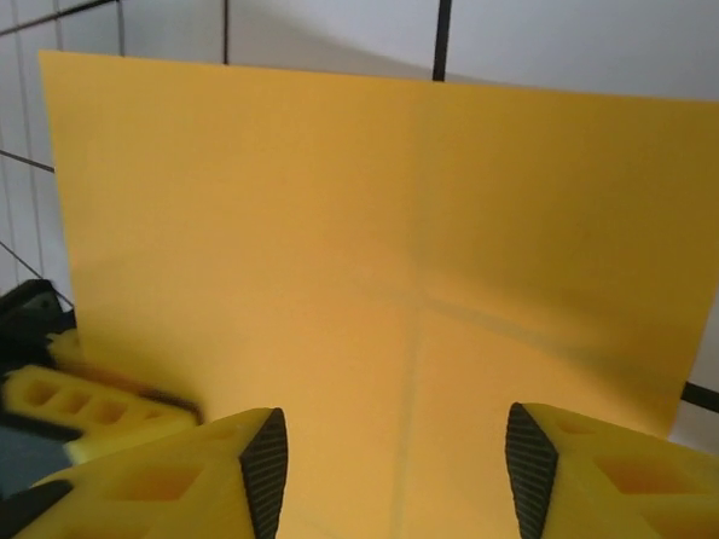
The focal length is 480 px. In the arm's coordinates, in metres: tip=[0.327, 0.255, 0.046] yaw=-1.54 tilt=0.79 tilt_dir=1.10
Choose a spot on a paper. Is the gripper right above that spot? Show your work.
Paper: pixel (388, 260)
Spot straight below the gripper: (491, 377)
Error right in the picture: about -0.031 m
Error up in the picture: about 0.028 m
Picture right, in the arm's axes = (cos(yaw), sin(yaw)) = (cos(-1.54), sin(-1.54)) = (0.031, -1.000)
Picture up, in the arm's axes = (-sin(yaw), cos(yaw)) = (1.000, 0.031)
Move = error right * picture right + error up * picture up = -0.031 * (0.031, -1.000) + 0.028 * (1.000, 0.031) = (0.027, 0.032) m
Target = tip + move = (0.327, 0.255) + (0.027, 0.032) = (0.354, 0.287) m
Distance to move = sqrt(0.027^2 + 0.032^2) = 0.042 m
Lined up (within 0.02 m)? 0.042 >= 0.02, so no
